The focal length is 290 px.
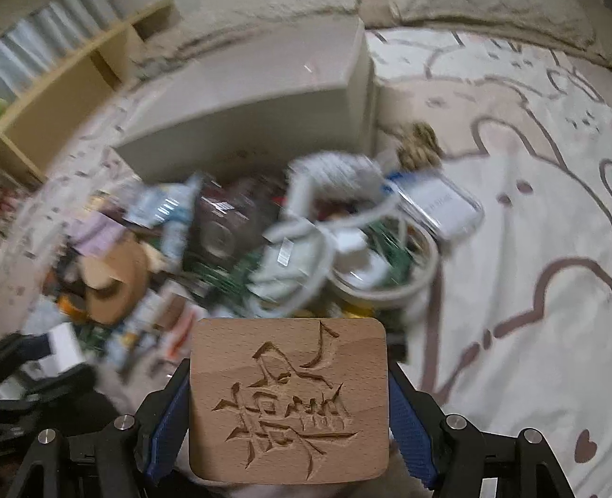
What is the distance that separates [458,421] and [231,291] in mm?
183

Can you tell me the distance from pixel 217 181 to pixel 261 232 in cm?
14.5

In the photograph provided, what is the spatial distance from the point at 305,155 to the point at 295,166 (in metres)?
0.036

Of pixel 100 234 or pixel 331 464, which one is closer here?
pixel 331 464

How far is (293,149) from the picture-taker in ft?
0.880

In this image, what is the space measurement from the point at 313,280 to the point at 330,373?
9.5 centimetres

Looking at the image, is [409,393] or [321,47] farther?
[321,47]

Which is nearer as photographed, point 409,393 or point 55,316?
point 409,393

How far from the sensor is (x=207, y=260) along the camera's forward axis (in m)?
0.242

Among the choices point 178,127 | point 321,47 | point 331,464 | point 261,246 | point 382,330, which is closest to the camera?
point 331,464

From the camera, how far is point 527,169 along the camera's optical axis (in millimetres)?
246

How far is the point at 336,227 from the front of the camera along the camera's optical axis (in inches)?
8.32

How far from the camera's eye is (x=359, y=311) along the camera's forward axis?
192mm

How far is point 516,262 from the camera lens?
19.6 centimetres

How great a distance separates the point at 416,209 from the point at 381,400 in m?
0.184

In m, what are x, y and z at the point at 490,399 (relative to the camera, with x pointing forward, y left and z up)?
(0.149, -0.129, -0.096)

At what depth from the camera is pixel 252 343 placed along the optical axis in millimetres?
99

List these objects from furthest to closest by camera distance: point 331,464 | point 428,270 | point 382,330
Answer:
point 428,270
point 382,330
point 331,464

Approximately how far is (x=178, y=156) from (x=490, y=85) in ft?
1.574

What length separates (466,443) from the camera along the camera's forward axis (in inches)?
2.27

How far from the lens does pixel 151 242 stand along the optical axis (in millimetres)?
290

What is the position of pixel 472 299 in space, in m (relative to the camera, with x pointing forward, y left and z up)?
(0.192, -0.126, -0.034)

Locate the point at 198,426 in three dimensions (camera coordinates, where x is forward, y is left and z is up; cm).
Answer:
(8.4, 3.8, -6.2)
